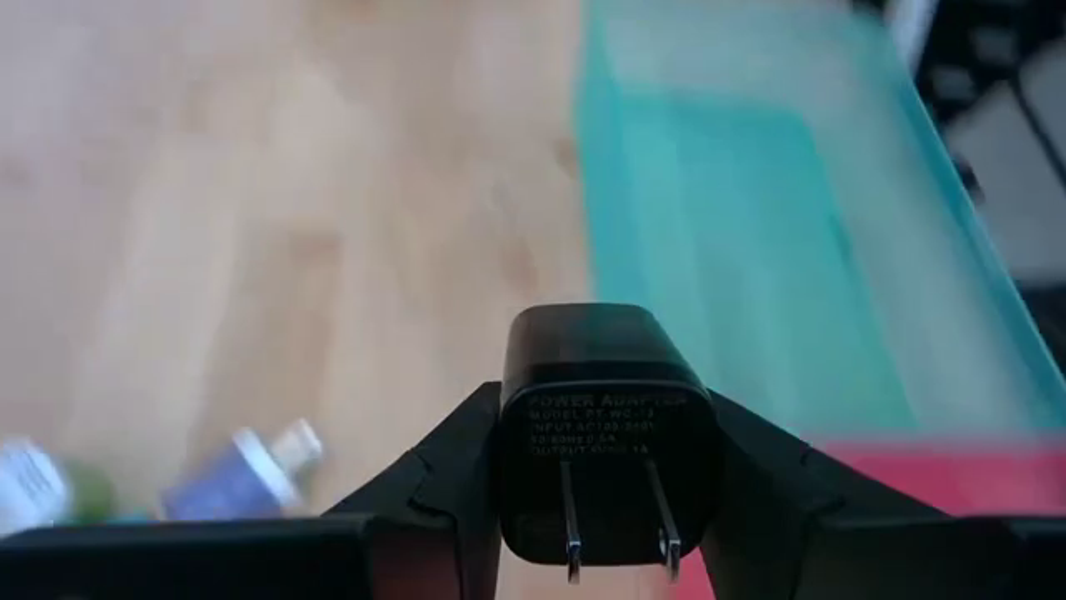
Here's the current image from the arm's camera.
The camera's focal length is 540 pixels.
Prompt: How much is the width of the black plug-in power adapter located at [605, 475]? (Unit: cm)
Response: Something like 3.4cm.

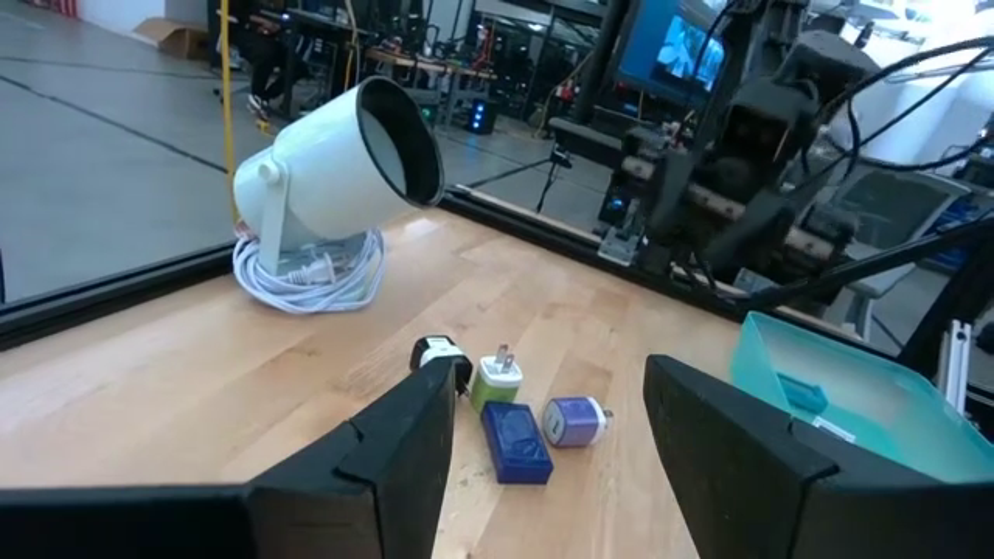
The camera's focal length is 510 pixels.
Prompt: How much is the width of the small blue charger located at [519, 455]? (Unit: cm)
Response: Something like 3.7cm.

